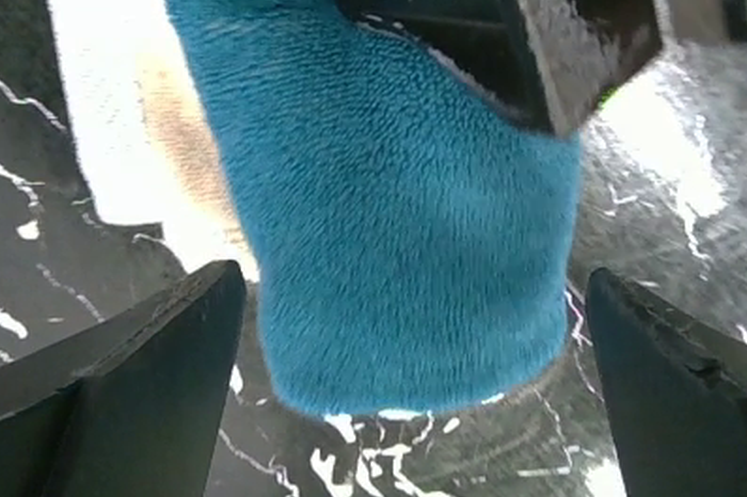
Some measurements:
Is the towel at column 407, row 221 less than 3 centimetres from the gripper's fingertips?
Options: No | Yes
Yes
